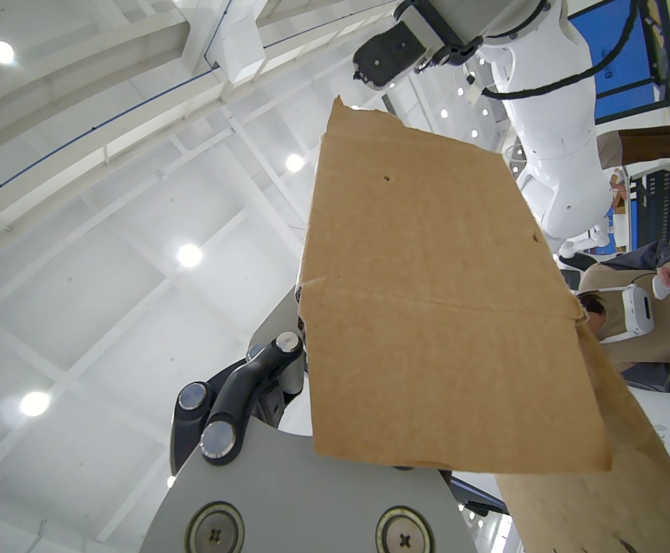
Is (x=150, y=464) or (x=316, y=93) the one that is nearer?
(x=150, y=464)

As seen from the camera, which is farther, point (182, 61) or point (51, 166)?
point (182, 61)

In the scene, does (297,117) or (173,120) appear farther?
(297,117)

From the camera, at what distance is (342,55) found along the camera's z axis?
5134 mm

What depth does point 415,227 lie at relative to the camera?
83 millimetres

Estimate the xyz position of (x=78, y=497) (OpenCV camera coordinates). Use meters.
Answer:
(-3.708, 3.556, 3.650)

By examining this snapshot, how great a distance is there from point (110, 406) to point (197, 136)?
4.584 m

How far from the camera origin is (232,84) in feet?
13.053

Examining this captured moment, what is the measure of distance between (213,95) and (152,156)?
138.7cm

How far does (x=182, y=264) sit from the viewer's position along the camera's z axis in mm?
4209

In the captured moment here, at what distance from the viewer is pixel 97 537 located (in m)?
3.684

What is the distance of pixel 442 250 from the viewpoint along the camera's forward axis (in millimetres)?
78

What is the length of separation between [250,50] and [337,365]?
15.547ft

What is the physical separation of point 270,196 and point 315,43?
10.018 ft

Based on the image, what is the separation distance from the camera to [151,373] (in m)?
4.192

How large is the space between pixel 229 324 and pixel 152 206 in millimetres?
2315

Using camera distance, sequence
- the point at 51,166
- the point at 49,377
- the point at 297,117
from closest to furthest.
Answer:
the point at 51,166, the point at 49,377, the point at 297,117

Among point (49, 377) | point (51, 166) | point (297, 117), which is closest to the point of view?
point (51, 166)

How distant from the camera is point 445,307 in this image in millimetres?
66

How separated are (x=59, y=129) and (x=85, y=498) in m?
5.617

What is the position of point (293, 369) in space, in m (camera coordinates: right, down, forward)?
(-0.008, 0.033, 0.085)

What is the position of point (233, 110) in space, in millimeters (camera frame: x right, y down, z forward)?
(-1432, -2826, 4312)

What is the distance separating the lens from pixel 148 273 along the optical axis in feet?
13.515
